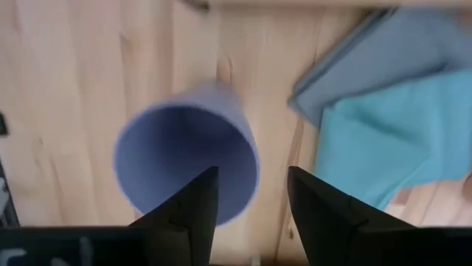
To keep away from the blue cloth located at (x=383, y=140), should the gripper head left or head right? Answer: left
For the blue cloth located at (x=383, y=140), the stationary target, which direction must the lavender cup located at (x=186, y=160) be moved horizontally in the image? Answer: right
